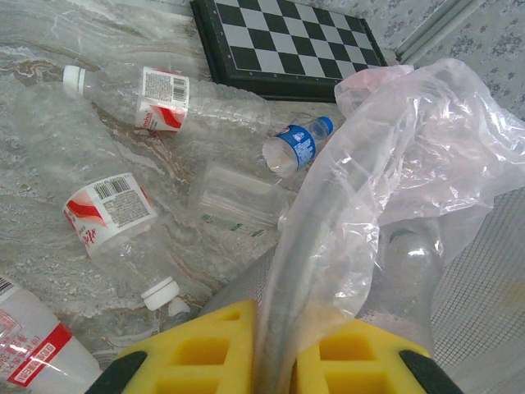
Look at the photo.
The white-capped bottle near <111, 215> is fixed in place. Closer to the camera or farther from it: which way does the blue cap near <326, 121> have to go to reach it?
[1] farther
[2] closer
2

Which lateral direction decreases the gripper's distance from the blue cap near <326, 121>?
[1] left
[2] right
2

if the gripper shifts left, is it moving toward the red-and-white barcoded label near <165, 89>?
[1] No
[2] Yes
2

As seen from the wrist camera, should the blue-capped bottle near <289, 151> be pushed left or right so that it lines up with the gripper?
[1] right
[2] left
2

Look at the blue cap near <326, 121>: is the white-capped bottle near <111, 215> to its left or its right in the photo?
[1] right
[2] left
2

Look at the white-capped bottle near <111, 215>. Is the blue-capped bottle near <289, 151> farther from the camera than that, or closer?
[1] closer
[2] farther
2

